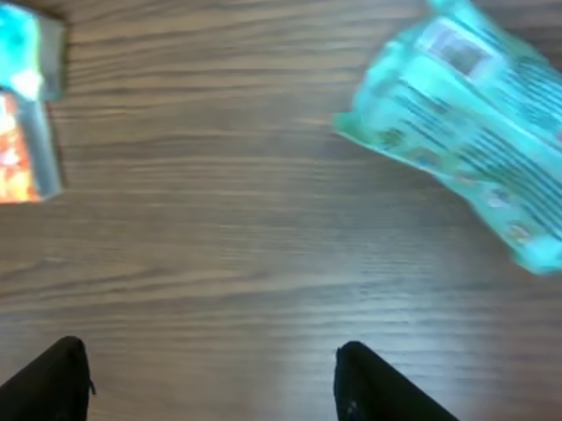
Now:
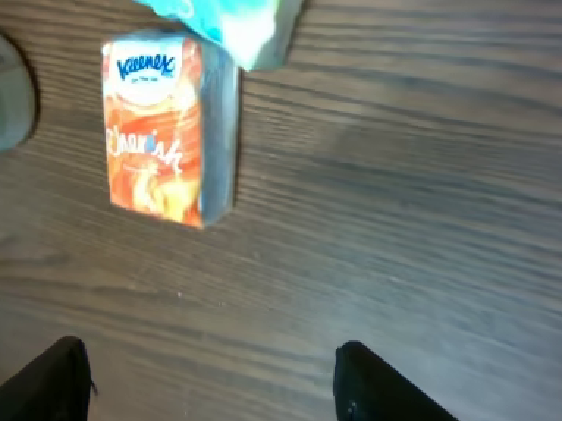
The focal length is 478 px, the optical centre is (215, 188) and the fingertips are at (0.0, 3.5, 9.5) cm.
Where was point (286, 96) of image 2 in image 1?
[73, 113]
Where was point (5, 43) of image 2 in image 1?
out of view
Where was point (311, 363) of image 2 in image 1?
[137, 277]
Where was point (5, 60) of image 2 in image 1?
out of view
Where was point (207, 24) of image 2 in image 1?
[6, 82]
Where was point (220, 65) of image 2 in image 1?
[29, 103]
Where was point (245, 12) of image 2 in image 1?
[22, 71]
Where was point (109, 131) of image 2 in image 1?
out of view
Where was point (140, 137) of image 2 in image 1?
out of view
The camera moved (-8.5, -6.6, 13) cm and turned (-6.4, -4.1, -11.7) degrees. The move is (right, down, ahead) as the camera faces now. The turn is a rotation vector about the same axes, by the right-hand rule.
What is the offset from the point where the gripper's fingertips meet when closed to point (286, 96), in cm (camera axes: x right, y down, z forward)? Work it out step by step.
Match in image 1: (73, 113)
Lens distortion: small
With the camera's turn undone = (73, 113) rotated by (6.4, 4.1, 11.7) degrees = (130, 35)
Parallax in x = 130 - 286 = -156 px
Pixels from centre = 130 - 215 = -85 px
Depth = (focal length * move right - pixels from centre * move ahead) / parallax = (478 * (-8.5) - (-85) * 13) / (-156) = (-4063 - (-1105)) / (-156) = -2958 / (-156) = 19.0 cm
Right of the camera = (x - centre x) * depth / focal length = (286 - 215) * 19.0 / 478 = 2.8 cm
Down from the camera = (y - centre y) * depth / focal length = (96 - 188) * 19.0 / 478 = -3.7 cm
Offset = (right, down, depth) - fingertips = (2.8, -3.7, 19.0) - (0.0, 3.5, 9.5) = (2.8, -7.2, 9.5) cm
Between the fingers? no
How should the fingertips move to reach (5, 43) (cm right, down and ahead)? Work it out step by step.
Match in image 1: out of view, so can't triangulate
Estimated depth ≈ 24.5 cm
Right of the camera ≈ -10.9 cm
Down from the camera ≈ -7.5 cm
Offset = (right, down, depth) - fingertips = (-10.9, -7.5, 24.5) - (0.0, 3.5, 9.5) = (-10.9, -11.0, 15.0) cm
Between the fingers? no
